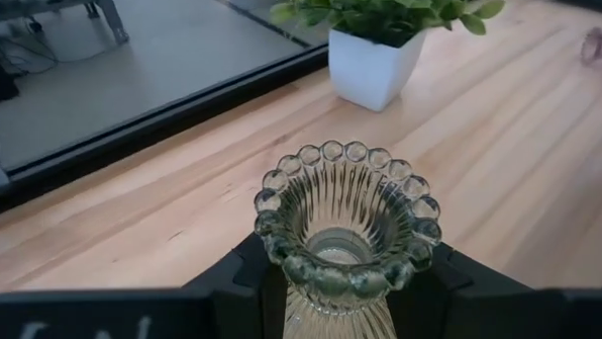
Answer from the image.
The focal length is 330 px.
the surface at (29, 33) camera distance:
238.9 cm
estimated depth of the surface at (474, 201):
23.9 cm
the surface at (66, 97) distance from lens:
188.6 cm
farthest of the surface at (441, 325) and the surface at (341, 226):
The surface at (341, 226)
